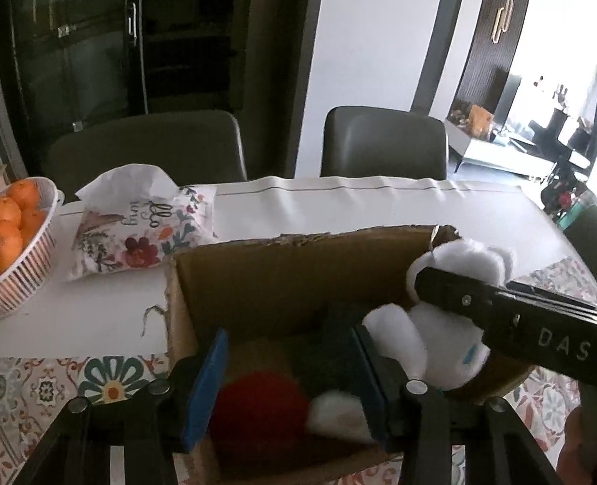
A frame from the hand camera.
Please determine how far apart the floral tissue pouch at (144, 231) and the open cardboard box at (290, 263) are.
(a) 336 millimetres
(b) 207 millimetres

b

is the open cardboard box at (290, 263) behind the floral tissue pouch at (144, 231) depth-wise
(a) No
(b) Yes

a

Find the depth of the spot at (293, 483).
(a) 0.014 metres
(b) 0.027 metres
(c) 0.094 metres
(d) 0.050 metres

c

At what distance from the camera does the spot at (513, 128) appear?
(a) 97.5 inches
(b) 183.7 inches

a

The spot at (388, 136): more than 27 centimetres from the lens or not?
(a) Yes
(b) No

a

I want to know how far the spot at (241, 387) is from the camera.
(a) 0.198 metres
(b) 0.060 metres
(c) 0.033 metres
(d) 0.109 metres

a

